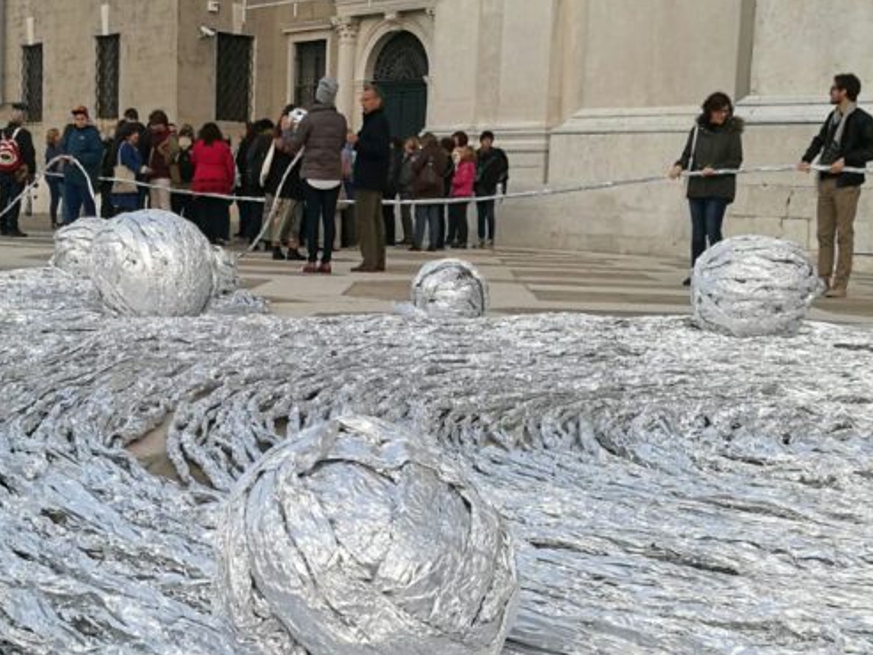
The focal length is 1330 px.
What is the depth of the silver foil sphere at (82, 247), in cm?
724.2
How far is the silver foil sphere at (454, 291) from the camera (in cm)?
635.2
